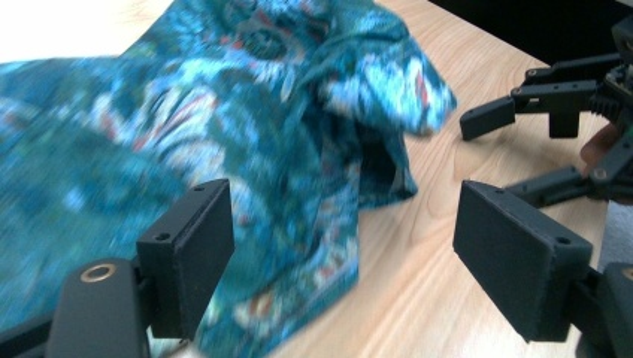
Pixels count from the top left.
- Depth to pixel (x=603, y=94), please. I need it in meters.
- ~0.212 meters
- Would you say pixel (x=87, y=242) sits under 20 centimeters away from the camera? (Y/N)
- Y
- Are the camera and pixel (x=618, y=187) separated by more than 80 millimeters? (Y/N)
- Y
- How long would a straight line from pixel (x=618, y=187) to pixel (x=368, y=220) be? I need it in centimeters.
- ~13.6 centimeters
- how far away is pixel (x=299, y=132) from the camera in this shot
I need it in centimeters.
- ~13.6 centimeters
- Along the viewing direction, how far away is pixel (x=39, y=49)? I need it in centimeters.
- ~21.9 centimeters
